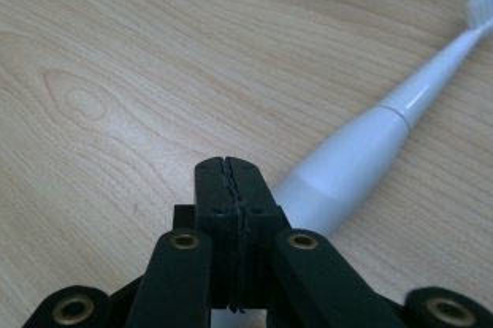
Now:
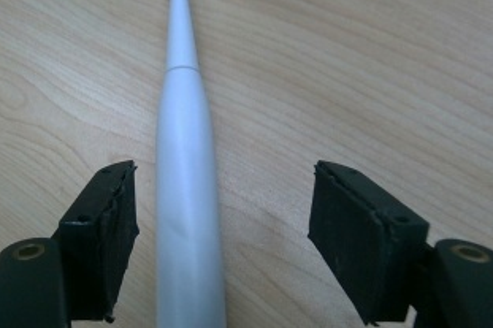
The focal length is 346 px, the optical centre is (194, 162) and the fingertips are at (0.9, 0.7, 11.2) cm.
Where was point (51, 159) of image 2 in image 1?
[126, 174]
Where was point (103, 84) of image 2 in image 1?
[188, 100]
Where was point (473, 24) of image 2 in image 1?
out of view
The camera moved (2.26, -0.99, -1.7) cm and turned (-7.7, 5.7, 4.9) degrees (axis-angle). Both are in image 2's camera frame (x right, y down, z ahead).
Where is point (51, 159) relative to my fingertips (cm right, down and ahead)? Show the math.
Match in image 1: (126, 174)
Lens distortion: small
With the camera's turn undone = (126, 174) rotated by (7.7, -5.7, -4.9) degrees = (88, 135)
Disparity in x = 88 - 51 = 37 px
Pixels from centre = 88 - 194 = -106 px
Depth = (focal length × move right - pixels from centre × move ahead) / disparity = (346 × 2.26 - (-106) × (-1.7)) / 37 = (781.96 - 180.2) / 37 = 601.76 / 37 = 16.3 cm
Right of the camera = (x - centre x) × depth / focal length = (51 - 194) × 16.3 / 346 = -6.7 cm
Down from the camera = (y - centre y) × depth / focal length = (159 - 162) × 16.3 / 346 = -0.1 cm
From the fingertips = (right, down, depth) - fingertips = (-6.7, -0.1, 16.3) - (0.9, 0.7, 11.2) = (-7.6, -0.8, 5.1) cm
Between the fingers? no
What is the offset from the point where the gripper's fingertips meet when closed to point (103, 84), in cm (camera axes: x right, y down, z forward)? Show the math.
Match in image 1: (188, 100)
Lens distortion: small
With the camera's turn undone = (188, 100) rotated by (7.7, -5.7, -4.9) degrees = (145, 52)
Disparity in x = 145 - 103 = 42 px
Pixels from centre = 145 - 194 = -49 px
Depth = (focal length × move right - pixels from centre × move ahead) / disparity = (346 × 2.26 - (-49) × (-1.7)) / 42 = (781.96 - 83.3) / 42 = 698.66 / 42 = 16.6 cm
Right of the camera = (x - centre x) × depth / focal length = (103 - 194) × 16.6 / 346 = -4.4 cm
Down from the camera = (y - centre y) × depth / focal length = (84 - 162) × 16.6 / 346 = -3.7 cm
From the fingertips = (right, down, depth) - fingertips = (-4.4, -3.7, 16.6) - (0.9, 0.7, 11.2) = (-5.3, -4.4, 5.4) cm
Between the fingers? no
